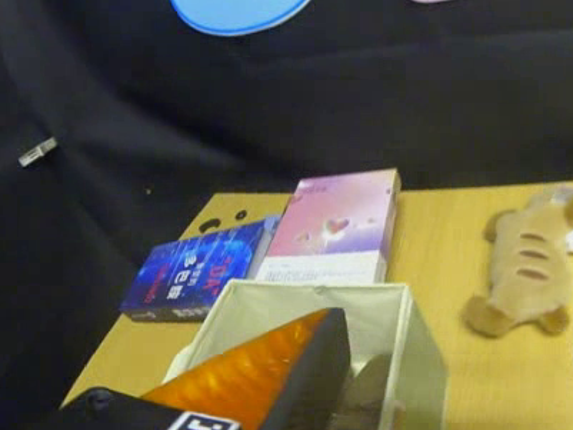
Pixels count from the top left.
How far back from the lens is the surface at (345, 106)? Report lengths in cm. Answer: 76.2 cm
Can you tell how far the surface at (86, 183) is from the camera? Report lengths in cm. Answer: 109.6 cm
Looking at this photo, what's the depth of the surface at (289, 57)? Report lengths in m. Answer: 0.737 m
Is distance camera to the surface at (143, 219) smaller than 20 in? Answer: No
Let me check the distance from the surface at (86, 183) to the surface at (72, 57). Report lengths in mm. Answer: 336 mm
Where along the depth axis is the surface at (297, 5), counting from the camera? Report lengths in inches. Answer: 26.1 in
